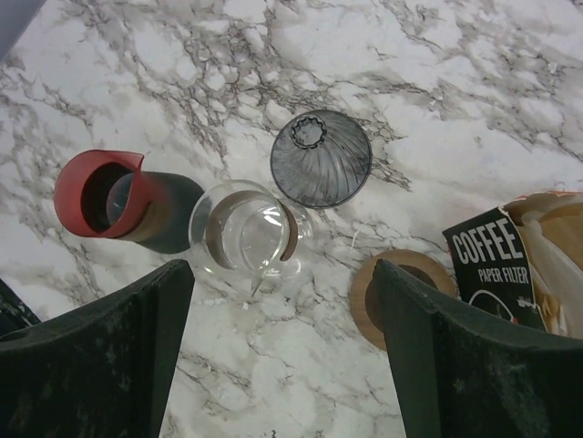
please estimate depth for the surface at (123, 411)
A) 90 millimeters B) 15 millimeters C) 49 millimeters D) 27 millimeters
A)
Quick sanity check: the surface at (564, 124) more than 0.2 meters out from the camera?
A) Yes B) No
A)
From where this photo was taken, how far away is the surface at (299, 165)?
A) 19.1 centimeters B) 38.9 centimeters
B)
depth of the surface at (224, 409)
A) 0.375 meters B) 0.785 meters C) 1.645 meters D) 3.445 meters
A)
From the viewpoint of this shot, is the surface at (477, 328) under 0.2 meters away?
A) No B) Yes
B)
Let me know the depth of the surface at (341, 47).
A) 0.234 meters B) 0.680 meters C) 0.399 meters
C)
